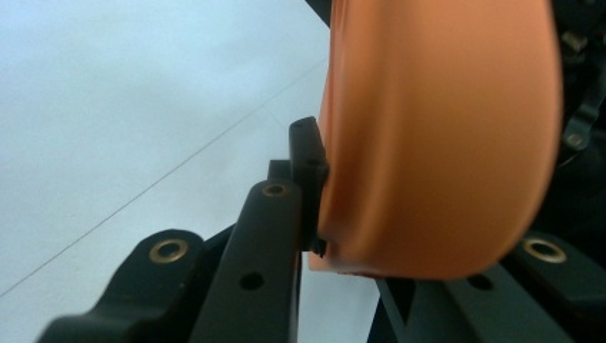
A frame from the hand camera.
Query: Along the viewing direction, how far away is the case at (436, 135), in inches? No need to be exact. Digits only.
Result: 2
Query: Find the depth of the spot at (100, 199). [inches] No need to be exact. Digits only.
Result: 7
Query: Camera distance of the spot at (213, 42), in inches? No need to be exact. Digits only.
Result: 12
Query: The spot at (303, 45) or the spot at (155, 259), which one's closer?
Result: spot at (155, 259)
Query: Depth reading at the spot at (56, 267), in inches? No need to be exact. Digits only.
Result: 6
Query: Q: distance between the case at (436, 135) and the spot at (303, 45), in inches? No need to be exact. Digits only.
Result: 15
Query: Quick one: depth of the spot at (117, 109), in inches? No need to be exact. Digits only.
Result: 8
